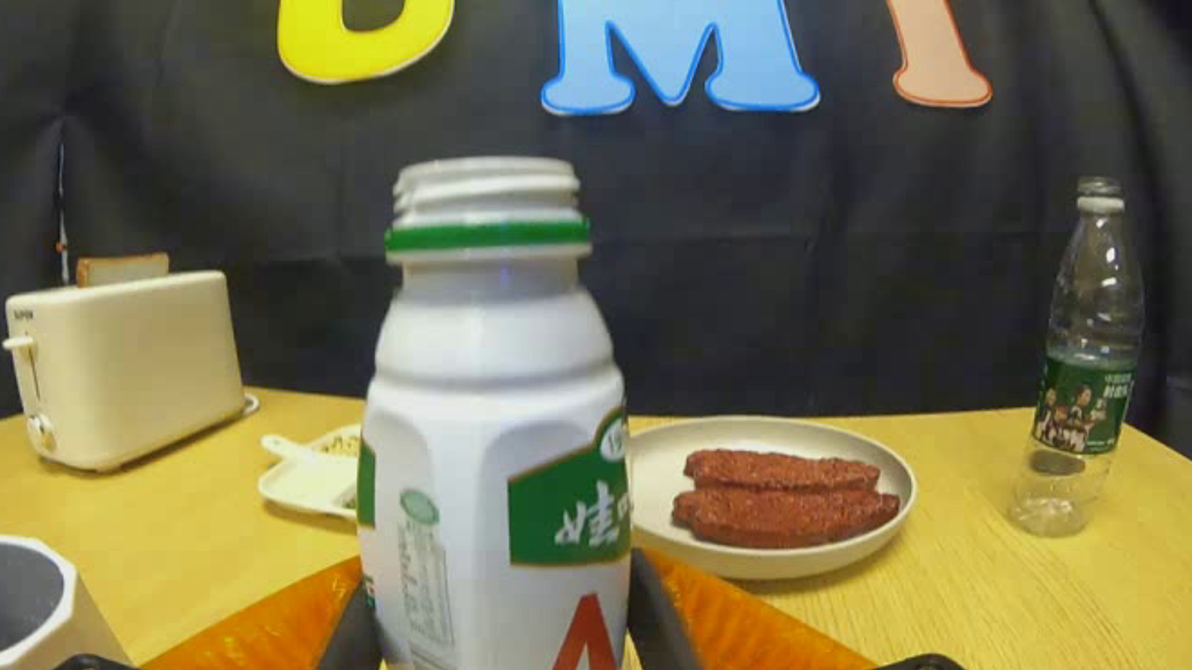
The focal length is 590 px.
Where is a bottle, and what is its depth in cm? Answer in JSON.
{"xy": [495, 415], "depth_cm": 9.7}
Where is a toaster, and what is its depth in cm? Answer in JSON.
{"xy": [116, 346], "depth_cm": 41.6}
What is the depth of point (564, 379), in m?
0.102
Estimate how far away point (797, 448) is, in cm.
33.3
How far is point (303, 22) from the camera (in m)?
0.750
